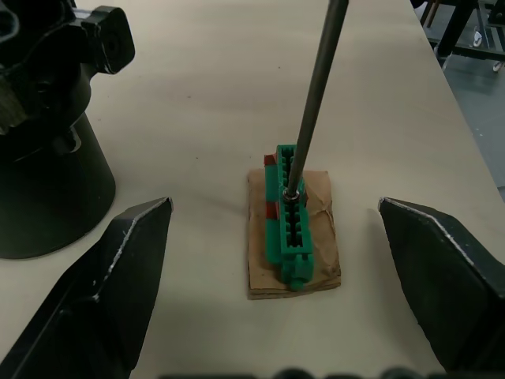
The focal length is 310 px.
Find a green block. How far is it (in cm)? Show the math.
Location: (288, 240)
Edge pixels: (282, 145), (291, 288)
Size in pixels = √((291 - 282)² + (288 - 145)²) = 143 px
Actual size ≈ 4.4 cm
Depth = focal length × actual size / size in pixels = 310 × 4.4 / 143 = 9.5 cm
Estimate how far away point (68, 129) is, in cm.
7.7
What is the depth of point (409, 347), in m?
0.081
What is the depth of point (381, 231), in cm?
10.5
